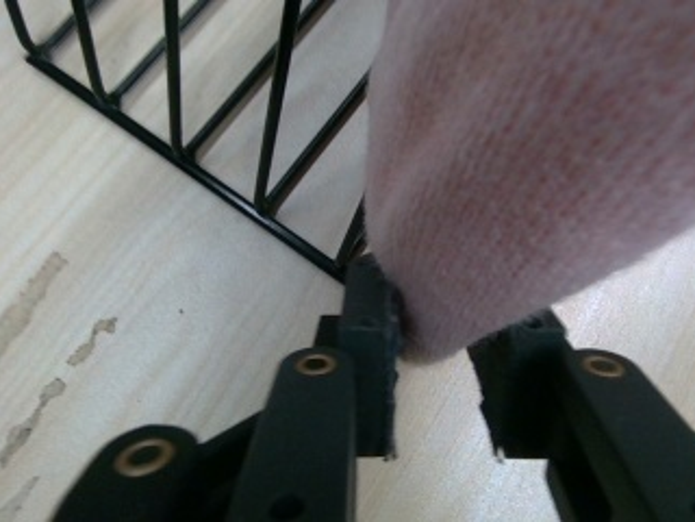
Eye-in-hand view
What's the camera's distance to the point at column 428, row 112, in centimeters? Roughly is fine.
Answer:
The point at column 428, row 112 sits about 6cm away.
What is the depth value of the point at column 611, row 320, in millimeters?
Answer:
Its depth is about 151mm.
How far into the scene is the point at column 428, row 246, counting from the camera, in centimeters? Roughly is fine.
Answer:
7cm, roughly.
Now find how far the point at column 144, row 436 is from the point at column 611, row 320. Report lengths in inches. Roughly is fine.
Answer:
It comes to 6in.
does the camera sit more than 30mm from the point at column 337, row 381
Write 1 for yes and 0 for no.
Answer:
1
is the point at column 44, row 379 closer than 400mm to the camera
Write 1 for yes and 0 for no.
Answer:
1
